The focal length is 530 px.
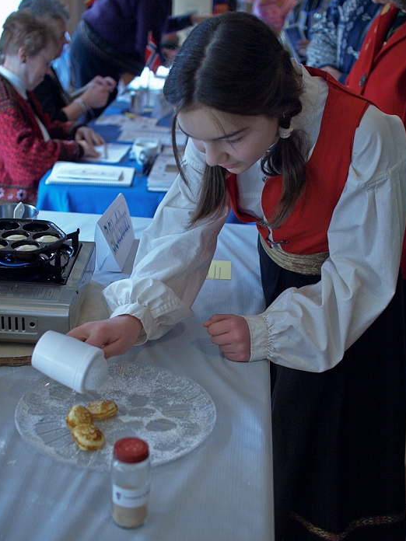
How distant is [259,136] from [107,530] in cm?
57

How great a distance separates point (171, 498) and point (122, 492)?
0.09m

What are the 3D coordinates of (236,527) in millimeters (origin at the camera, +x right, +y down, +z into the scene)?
(38, 297, 608)

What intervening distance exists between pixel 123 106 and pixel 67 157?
1403 millimetres

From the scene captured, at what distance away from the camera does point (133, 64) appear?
317 cm

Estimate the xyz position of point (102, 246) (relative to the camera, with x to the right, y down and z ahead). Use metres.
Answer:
(-0.23, -0.06, 1.19)

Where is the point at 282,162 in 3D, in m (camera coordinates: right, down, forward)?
(0.14, -0.19, 0.91)

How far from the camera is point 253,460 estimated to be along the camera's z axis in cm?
70

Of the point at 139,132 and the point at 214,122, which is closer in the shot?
the point at 214,122

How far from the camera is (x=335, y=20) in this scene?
285cm

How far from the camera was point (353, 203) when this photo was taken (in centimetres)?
88

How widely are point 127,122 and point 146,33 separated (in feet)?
1.93

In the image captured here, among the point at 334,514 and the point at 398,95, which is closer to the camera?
the point at 334,514

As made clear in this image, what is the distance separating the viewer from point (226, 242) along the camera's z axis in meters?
1.43

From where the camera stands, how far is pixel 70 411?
721 mm

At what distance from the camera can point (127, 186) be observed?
6.32ft

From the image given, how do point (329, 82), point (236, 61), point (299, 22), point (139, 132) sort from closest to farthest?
point (236, 61) → point (329, 82) → point (139, 132) → point (299, 22)

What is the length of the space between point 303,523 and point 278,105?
90 centimetres

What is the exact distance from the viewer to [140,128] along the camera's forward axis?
276 cm

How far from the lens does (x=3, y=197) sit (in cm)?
211

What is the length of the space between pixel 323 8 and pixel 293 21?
0.36m

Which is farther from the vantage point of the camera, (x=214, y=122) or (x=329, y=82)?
(x=329, y=82)

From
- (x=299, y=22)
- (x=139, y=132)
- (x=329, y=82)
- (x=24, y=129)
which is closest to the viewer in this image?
(x=329, y=82)
